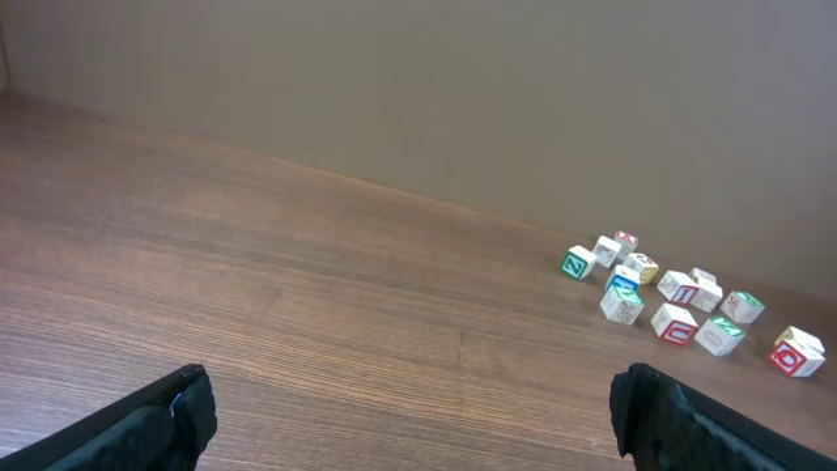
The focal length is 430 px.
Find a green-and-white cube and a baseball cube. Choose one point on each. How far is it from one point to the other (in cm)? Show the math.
Green-and-white cube: pixel (719, 335), depth: about 46.3 cm
Baseball cube: pixel (672, 321), depth: about 45.6 cm
Difference across the image: about 6.0 cm
Depth difference = 46.3 - 45.6 = 0.7 cm
Straight-line distance = sqrt(difference across the image^2 + depth difference^2) = sqrt(6.0^2 + 0.7^2) = 6.0 cm
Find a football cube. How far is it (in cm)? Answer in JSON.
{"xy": [742, 306], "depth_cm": 54.6}
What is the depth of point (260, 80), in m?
0.562
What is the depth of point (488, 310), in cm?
42.8
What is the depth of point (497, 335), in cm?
39.7
